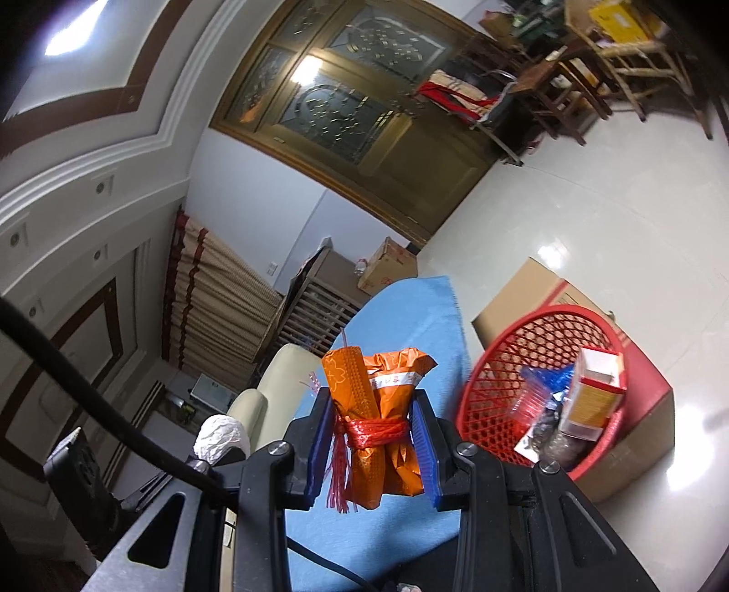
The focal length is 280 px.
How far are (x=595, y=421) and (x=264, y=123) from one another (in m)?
3.283

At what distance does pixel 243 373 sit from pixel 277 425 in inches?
145.63

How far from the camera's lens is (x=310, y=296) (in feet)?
8.569

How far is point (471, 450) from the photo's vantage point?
7.4 cm

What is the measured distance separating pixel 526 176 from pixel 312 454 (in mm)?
2211

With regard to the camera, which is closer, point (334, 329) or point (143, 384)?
point (334, 329)

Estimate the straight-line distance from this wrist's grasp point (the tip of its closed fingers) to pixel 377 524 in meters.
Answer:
0.338

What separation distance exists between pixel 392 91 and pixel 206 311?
144.97 inches

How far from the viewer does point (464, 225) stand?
2183mm

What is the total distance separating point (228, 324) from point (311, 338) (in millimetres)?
1676

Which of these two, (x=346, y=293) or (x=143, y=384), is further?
(x=143, y=384)

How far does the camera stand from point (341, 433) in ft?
0.368

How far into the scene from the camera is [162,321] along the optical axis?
150.21 inches

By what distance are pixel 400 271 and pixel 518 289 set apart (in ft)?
6.816

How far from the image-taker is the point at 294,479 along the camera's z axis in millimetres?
69

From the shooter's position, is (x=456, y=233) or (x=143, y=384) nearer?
(x=456, y=233)

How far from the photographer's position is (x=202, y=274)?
3.261 metres

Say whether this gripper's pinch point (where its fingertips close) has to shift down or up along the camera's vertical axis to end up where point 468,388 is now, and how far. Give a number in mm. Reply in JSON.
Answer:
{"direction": "down", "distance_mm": 64}

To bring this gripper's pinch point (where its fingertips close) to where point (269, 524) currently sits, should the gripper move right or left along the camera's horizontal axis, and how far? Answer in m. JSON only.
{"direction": "left", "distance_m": 0.023}

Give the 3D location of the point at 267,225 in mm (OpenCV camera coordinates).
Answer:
(-1158, -1090, 2936)

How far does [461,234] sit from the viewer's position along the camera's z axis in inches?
85.18

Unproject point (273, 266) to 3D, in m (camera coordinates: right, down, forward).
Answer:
(-1.164, -0.664, 3.248)

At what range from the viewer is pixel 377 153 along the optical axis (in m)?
2.416

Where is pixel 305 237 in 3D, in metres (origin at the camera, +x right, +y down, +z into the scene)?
(-0.707, -0.930, 2.998)

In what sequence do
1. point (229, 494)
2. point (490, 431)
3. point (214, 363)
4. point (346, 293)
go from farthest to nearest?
1. point (214, 363)
2. point (346, 293)
3. point (490, 431)
4. point (229, 494)

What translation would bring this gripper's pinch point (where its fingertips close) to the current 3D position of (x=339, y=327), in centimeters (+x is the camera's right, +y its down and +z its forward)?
(-29.3, 2.5, 269.0)

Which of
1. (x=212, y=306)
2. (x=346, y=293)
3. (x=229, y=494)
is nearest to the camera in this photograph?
(x=229, y=494)
